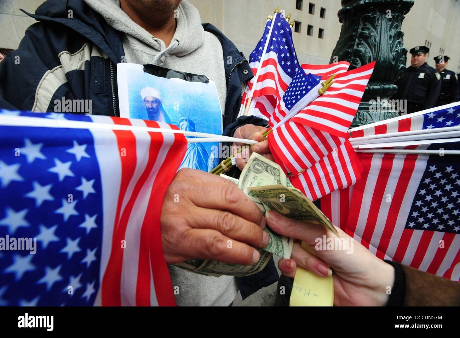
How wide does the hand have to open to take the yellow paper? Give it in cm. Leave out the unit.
5.3

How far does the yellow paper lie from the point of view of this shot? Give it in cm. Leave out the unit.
34.0

